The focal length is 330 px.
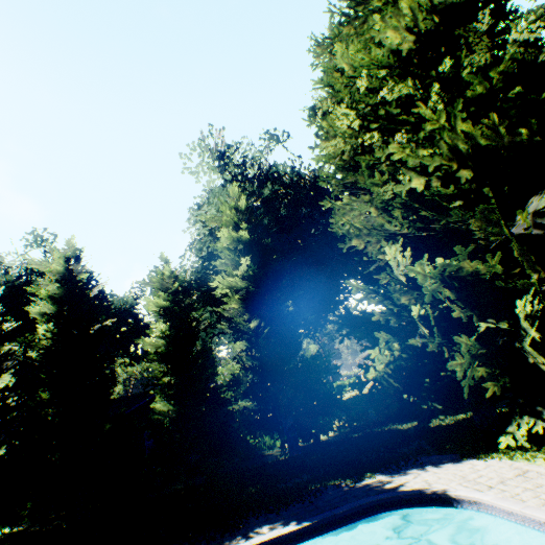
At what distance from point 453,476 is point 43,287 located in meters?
20.5

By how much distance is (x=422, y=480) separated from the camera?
35.0 feet

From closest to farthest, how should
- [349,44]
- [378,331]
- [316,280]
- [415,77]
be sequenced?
[415,77]
[378,331]
[349,44]
[316,280]

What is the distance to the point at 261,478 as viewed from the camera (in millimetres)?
14729

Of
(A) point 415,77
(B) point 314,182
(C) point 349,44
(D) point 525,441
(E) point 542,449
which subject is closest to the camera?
(E) point 542,449

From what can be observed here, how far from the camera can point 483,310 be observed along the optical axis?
12407mm

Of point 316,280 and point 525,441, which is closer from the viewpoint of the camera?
point 525,441

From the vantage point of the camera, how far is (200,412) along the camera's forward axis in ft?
56.1

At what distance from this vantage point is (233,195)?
22.4 m

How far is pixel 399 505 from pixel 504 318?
22.1 ft

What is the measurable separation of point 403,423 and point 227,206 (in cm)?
1673

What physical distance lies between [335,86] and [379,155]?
20.8ft

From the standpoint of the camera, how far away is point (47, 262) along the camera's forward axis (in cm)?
1710

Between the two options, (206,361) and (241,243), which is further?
(241,243)

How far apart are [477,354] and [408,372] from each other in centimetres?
424

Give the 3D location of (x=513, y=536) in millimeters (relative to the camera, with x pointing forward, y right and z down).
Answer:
(8000, 5639, 6218)

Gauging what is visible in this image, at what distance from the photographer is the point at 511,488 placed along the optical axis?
8891 mm

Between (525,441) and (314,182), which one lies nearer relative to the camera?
(525,441)

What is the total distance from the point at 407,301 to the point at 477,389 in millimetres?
4627

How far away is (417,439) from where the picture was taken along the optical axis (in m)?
15.8

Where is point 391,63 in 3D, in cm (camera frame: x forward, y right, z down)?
(1523, 514, -916)

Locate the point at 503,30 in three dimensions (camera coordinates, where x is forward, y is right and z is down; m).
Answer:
(13.81, 8.96, -9.40)

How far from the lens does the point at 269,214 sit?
31650 millimetres
